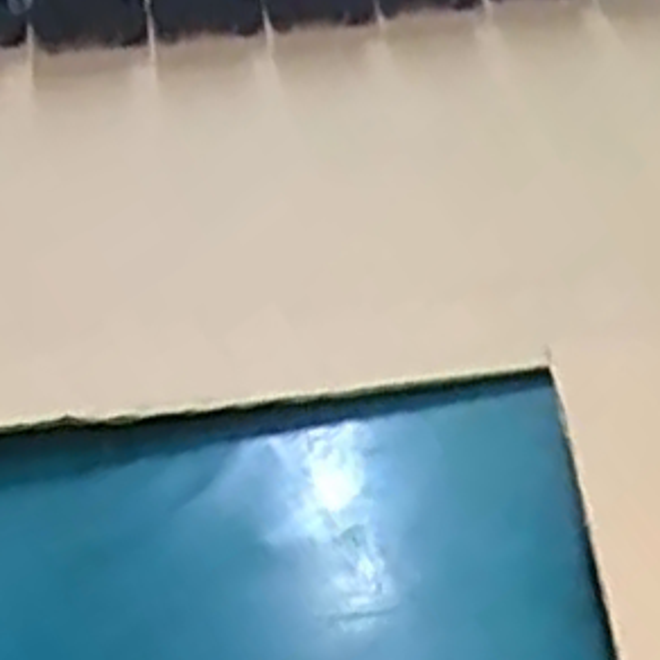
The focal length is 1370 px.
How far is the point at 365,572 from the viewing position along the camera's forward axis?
411mm

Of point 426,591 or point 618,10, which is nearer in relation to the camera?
point 426,591

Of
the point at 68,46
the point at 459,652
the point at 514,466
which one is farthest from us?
the point at 68,46

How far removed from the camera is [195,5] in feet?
1.89

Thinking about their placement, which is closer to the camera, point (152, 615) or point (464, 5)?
point (152, 615)

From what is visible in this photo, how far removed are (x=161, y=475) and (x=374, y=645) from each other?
95 mm

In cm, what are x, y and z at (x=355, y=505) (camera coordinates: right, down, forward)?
(0.8, 5.5, 42.5)

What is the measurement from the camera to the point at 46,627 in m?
0.42

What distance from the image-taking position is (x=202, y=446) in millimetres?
453

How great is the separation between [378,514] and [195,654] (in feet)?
0.23

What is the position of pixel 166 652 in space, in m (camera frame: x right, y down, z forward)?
(-0.049, 0.097, 0.412)

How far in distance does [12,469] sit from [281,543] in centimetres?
9.7

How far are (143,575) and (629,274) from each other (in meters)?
0.18

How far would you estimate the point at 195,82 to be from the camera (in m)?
0.56

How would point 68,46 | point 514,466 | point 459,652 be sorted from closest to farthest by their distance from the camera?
point 459,652, point 514,466, point 68,46

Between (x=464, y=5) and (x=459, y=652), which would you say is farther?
(x=464, y=5)

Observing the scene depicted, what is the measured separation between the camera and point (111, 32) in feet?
1.90

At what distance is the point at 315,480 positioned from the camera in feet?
1.43

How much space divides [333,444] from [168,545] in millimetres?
62

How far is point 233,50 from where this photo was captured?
0.58 m

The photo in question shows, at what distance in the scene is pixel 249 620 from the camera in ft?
1.34

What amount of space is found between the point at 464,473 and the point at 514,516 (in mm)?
24

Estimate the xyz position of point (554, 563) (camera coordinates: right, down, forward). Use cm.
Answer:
(6.6, 6.9, 39.6)
